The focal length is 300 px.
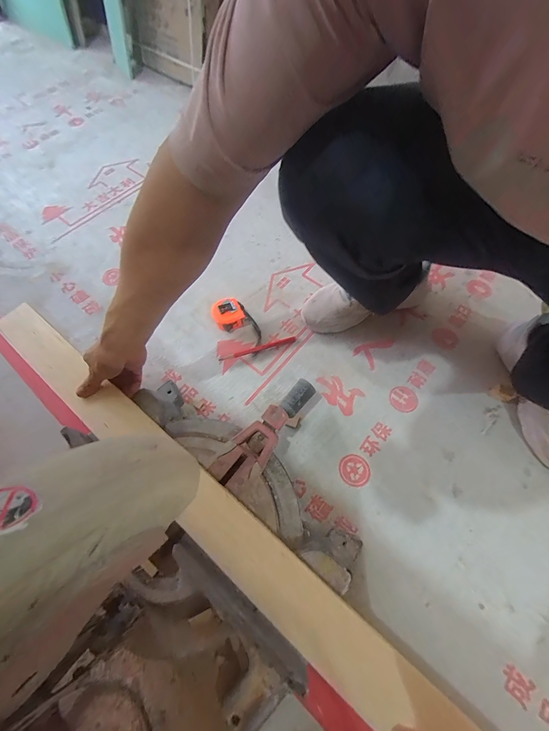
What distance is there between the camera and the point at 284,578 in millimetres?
365

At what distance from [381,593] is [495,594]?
164 mm

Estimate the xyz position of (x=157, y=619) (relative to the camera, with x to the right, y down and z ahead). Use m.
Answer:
(-0.144, 0.313, 0.371)

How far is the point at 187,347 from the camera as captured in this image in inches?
24.86

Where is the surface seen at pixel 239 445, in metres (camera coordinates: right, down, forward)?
(-0.056, 0.127, 0.480)

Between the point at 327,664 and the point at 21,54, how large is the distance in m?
1.813

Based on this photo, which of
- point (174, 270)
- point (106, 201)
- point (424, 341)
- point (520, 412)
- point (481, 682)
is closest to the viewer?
point (174, 270)

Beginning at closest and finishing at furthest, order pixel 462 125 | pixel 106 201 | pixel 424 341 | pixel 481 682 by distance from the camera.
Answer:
pixel 462 125 → pixel 481 682 → pixel 424 341 → pixel 106 201

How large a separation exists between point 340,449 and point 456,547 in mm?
221

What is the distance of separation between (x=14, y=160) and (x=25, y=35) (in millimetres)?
637

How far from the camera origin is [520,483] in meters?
0.507

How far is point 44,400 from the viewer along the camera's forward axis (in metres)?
0.577

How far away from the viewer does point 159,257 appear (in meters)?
0.319

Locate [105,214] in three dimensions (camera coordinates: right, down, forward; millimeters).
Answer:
(-449, -401, 798)

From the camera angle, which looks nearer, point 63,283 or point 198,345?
point 198,345

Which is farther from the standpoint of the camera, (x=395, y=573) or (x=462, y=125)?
(x=395, y=573)

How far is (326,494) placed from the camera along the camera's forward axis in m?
0.509

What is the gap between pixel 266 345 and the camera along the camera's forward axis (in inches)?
24.81

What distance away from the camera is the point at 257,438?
1.612ft

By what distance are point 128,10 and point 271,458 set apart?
5.504ft

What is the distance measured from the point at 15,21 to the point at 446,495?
1988 mm

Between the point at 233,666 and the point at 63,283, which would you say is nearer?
the point at 233,666

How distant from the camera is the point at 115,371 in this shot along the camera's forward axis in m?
0.446
